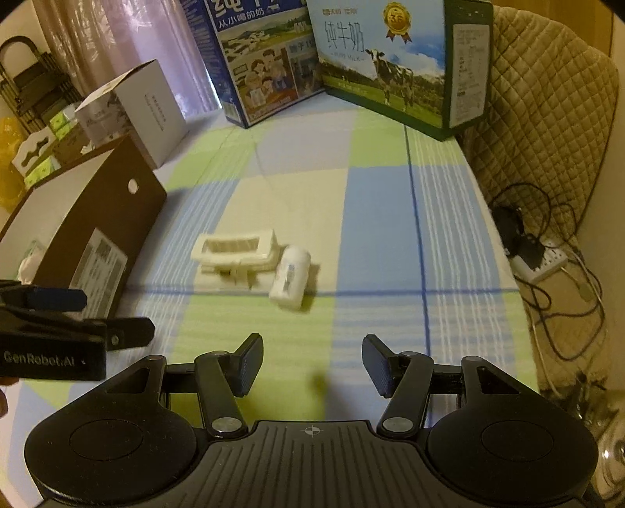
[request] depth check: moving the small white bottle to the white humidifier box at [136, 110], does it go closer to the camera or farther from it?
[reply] Farther
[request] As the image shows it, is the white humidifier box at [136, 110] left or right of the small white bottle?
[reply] Left
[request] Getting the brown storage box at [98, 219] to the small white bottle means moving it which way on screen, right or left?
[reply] Right
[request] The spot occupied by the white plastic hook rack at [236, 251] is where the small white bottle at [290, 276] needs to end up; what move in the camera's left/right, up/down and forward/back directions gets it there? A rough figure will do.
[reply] 6 centimeters left, 2 centimeters up and 3 centimeters forward
